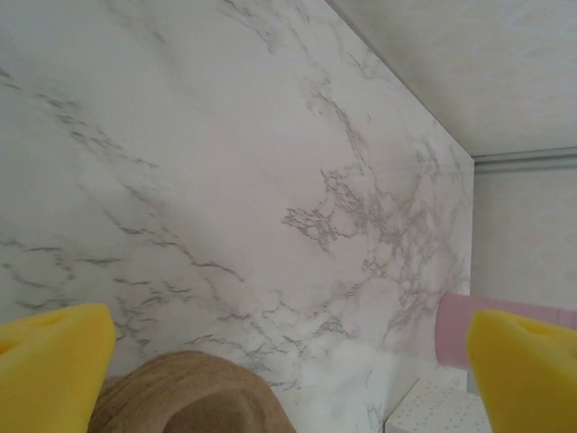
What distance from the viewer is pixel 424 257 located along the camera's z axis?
1.460 ft

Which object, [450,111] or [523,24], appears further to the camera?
[450,111]

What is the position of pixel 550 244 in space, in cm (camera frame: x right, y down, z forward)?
(48.4, 5.5, 64.2)

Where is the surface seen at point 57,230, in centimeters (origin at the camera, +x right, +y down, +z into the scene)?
(-8.4, 0.6, 12.8)

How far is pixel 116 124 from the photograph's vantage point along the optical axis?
0.475ft

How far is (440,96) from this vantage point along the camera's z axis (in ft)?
1.514

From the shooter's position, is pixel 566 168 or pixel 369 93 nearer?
pixel 369 93

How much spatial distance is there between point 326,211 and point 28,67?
0.642 feet

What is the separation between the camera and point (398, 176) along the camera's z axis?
0.377 meters

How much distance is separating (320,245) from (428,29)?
0.235 m

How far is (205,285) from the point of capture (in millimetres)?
180

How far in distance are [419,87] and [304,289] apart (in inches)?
12.62

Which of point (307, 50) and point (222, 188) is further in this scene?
point (307, 50)

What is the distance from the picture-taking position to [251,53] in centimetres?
20.6

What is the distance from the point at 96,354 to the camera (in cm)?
8.8

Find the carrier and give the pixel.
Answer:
(189, 397)

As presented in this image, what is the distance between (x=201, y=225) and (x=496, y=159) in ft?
2.292

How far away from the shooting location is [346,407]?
0.294 metres
